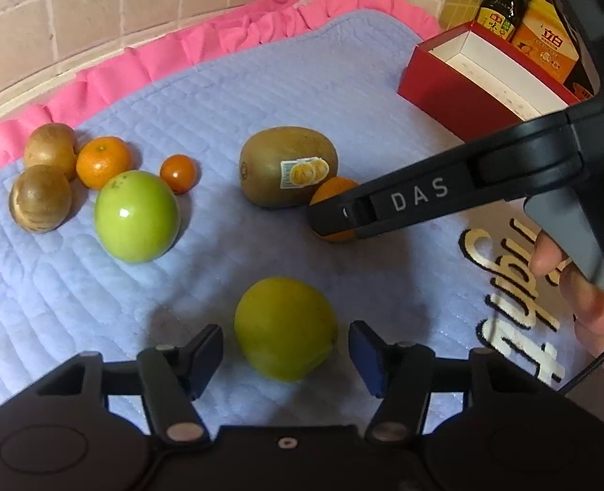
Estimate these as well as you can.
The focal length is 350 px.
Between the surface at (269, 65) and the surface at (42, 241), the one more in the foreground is the surface at (42, 241).
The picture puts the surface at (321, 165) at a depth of 0.213 m.
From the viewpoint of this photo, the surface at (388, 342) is 0.194 m away.
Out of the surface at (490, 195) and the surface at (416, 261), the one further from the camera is the surface at (416, 261).
